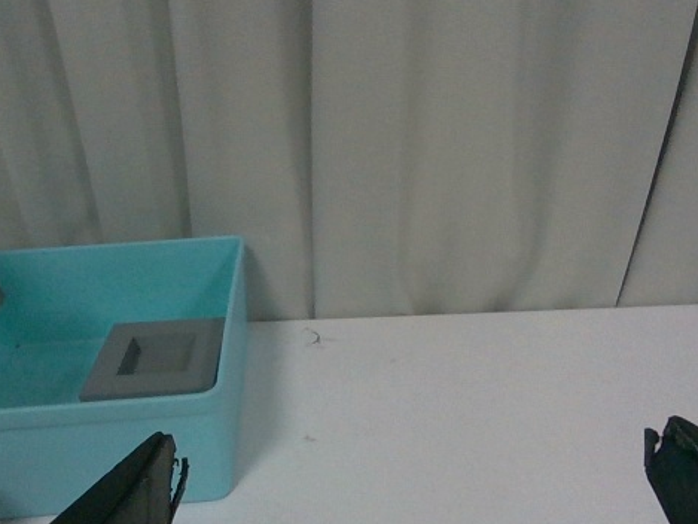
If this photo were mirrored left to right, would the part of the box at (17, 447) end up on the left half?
no
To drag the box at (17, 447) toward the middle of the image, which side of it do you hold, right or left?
right
